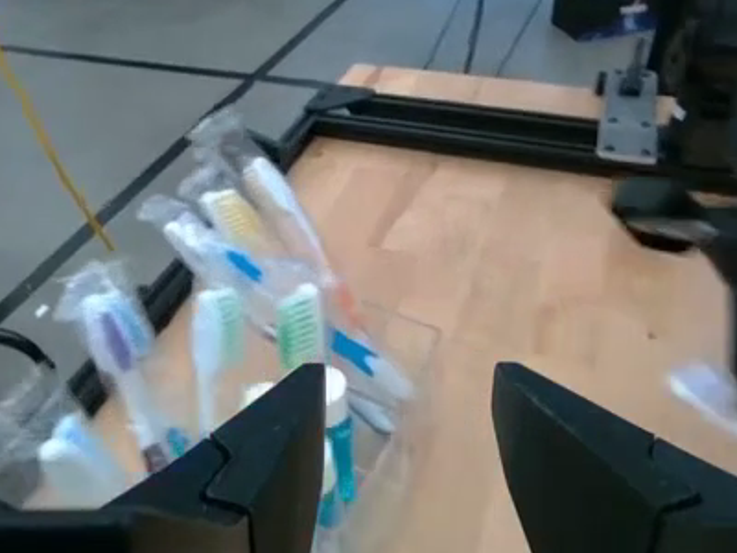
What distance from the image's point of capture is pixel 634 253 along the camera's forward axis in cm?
47.2

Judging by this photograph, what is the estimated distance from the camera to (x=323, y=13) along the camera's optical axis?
319.3cm

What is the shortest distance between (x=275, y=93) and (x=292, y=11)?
3.128 feet

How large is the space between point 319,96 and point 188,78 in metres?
2.317

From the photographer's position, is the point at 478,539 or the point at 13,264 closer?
the point at 478,539

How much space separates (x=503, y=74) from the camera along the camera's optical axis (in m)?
2.651

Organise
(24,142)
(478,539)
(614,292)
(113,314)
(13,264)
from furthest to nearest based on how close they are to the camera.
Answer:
(24,142)
(13,264)
(614,292)
(478,539)
(113,314)

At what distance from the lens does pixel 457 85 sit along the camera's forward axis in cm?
68.9

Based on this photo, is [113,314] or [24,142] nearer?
[113,314]

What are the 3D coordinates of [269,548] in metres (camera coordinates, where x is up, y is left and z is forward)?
(-0.030, 0.011, 0.066)

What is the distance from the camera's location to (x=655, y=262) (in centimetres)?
46.4

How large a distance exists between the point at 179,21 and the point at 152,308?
3.280 metres

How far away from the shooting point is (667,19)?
522 mm

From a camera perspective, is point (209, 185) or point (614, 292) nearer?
point (209, 185)

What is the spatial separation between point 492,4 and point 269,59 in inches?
50.57

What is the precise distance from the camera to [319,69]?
270.9cm

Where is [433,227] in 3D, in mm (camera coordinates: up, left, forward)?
(41, -55, 507)

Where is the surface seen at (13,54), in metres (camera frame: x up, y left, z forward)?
(1.158, 1.851, 3.033)

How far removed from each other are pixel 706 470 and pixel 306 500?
5.1cm

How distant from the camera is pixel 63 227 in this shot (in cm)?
192.3

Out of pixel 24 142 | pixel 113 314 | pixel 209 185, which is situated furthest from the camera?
pixel 24 142

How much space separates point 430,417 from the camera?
37.1 centimetres

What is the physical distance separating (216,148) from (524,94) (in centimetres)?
48.9
